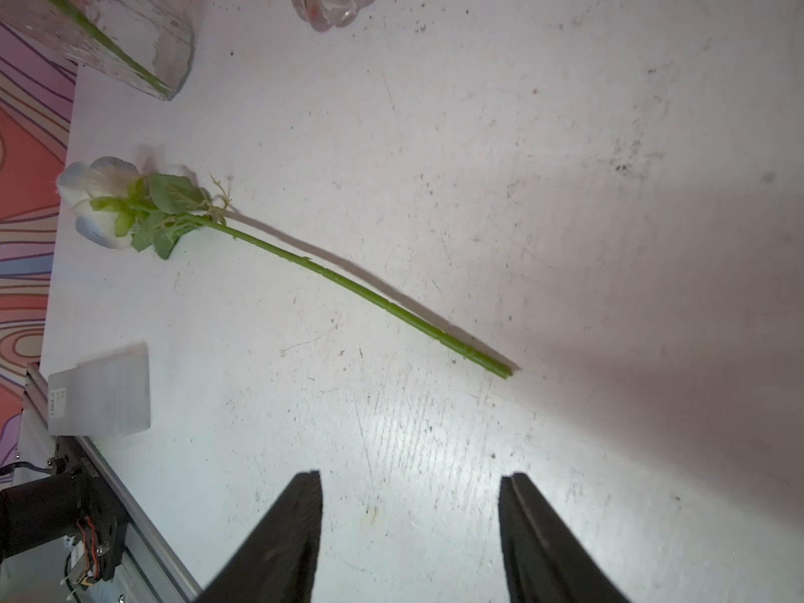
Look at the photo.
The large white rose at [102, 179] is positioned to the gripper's left.
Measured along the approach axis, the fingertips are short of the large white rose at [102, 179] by 0.255 metres.
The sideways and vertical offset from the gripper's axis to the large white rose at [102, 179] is 0.288 metres to the left and 0.043 metres up.
